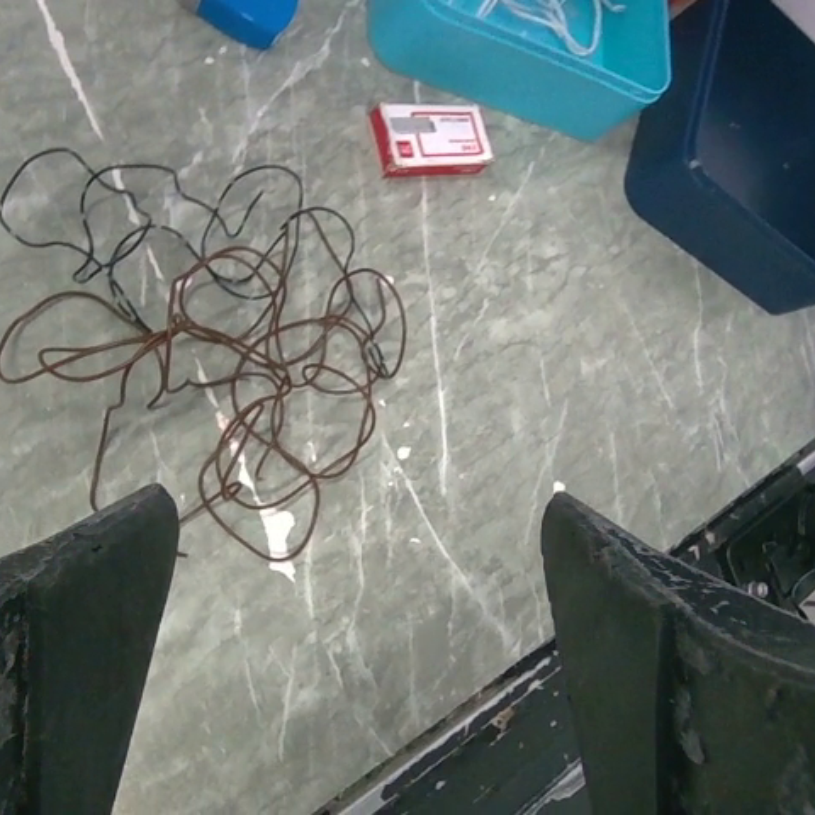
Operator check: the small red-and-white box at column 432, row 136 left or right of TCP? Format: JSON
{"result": "right"}
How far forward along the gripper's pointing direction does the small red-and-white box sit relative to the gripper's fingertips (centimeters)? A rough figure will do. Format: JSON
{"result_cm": 30}
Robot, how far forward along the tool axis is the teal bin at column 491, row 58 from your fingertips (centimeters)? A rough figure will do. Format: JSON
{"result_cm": 34}
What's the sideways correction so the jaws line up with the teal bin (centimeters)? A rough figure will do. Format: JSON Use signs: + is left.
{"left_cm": -6}
